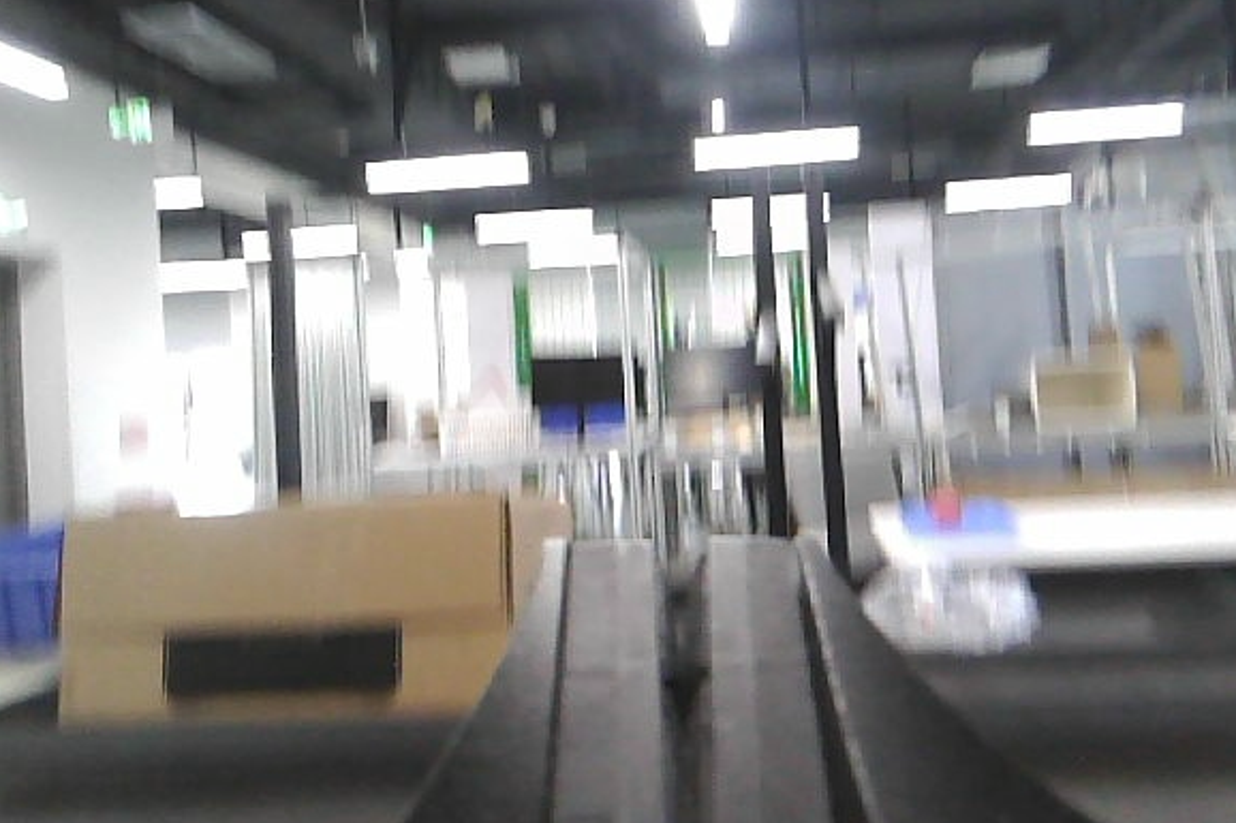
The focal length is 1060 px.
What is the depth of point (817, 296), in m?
2.011
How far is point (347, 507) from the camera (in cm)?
102.6
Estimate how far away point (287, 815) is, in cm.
98.2
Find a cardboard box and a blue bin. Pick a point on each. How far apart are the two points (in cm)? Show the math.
Cardboard box: at (433, 571), depth: about 103.9 cm
Blue bin: at (33, 603), depth: about 166.1 cm
Gap across the image: about 78.4 cm
Depth gap = 166.1 - 103.9 = 62.2 cm
Straight-line distance = sqrt(gap across the image^2 + depth gap^2) = sqrt(78.4^2 + 62.2^2) = 100.1 cm
